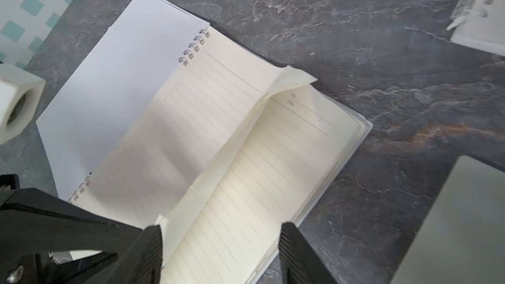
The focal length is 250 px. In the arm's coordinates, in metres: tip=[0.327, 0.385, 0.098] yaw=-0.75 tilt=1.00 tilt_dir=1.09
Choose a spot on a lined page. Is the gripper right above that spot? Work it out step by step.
Lined page: pixel (306, 135)
Where the gripper would land: (267, 246)
Error right in the picture ~ 0.036 m
Error up in the picture ~ 0.067 m
Picture right, in the arm's axes = (cos(yaw), sin(yaw)) = (cos(-0.75), sin(-0.75)) = (0.732, -0.682)
Picture up, in the arm's axes = (-sin(yaw), cos(yaw)) = (0.682, 0.732)
Move = error right * picture right + error up * picture up = 0.036 * (0.732, -0.682) + 0.067 * (0.682, 0.732) = (0.072, 0.024) m
New position = tip + move = (0.327, 0.385) + (0.072, 0.024) = (0.399, 0.409) m
Length of the move = sqrt(0.072**2 + 0.024**2) = 0.076 m
Lined up (within 0.02 m)? 0.076 >= 0.02, so no
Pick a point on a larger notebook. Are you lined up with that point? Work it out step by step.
Larger notebook: pixel (238, 144)
Where the gripper would land: (267, 246)
Error right in the picture ~ -0.015 m
Error up in the picture ~ 0.065 m
Picture right, in the arm's axes = (cos(yaw), sin(yaw)) = (cos(-0.75), sin(-0.75)) = (0.732, -0.682)
Picture up, in the arm's axes = (-sin(yaw), cos(yaw)) = (0.682, 0.732)
Move = error right * picture right + error up * picture up = -0.015 * (0.732, -0.682) + 0.065 * (0.682, 0.732) = (0.033, 0.058) m
New position = tip + move = (0.327, 0.385) + (0.033, 0.058) = (0.360, 0.443) m
Length of the move = sqrt(0.033**2 + 0.058**2) = 0.067 m
Lined up (within 0.02 m)? 0.067 >= 0.02, so no
